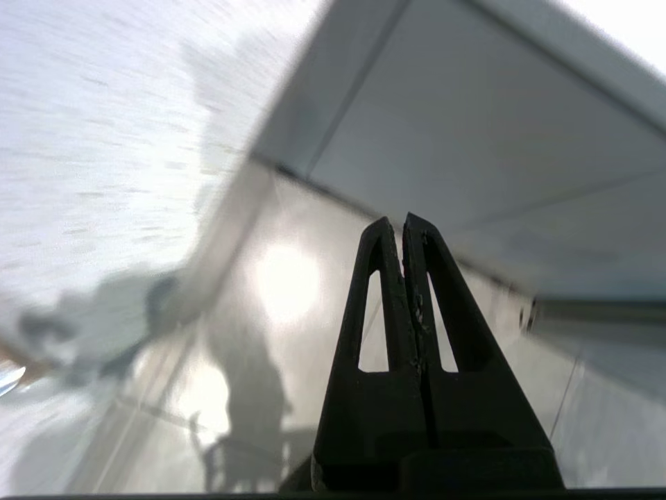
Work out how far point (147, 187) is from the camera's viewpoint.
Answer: roughly 25.7 cm
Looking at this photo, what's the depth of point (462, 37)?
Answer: roughly 40.8 cm
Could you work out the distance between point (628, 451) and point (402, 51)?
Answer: roughly 129.0 cm
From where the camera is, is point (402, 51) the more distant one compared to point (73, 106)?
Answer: yes
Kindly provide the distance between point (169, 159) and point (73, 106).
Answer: roughly 5.7 cm
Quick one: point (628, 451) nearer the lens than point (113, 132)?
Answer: no
